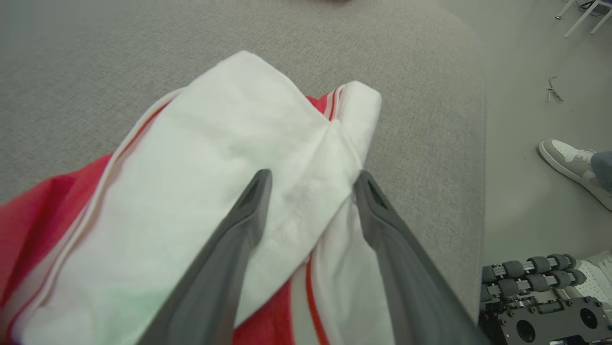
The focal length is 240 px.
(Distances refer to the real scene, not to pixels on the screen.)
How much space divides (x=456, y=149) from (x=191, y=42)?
245 mm

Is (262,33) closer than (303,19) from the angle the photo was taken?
Yes

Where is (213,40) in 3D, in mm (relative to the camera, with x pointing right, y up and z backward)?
(-84, 114, -212)

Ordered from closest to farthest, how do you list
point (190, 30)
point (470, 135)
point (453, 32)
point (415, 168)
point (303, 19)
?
1. point (415, 168)
2. point (470, 135)
3. point (190, 30)
4. point (303, 19)
5. point (453, 32)

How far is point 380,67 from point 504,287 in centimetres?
31.9

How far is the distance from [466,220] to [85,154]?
0.777ft

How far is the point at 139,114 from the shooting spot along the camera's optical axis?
0.498 ft

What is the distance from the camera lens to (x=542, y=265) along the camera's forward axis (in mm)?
272

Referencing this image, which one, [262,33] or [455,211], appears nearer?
[455,211]

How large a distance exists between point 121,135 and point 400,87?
21.3 centimetres

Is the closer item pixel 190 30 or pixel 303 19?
pixel 190 30

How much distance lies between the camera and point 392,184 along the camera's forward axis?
14.8 centimetres

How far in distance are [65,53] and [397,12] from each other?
1.196ft

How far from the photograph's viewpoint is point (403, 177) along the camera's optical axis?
0.504ft

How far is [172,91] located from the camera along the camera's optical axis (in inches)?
6.49

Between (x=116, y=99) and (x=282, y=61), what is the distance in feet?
0.421

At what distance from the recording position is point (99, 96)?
160mm

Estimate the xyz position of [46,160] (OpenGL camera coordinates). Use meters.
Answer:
(-0.149, 0.003, -0.127)

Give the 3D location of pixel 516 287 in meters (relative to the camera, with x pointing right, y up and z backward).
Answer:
(0.267, -0.156, -0.281)

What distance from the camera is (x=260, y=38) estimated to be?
0.222 m

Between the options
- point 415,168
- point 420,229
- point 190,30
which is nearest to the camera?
point 420,229

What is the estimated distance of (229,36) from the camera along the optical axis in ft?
0.721

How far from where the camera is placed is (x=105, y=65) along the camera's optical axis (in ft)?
0.598
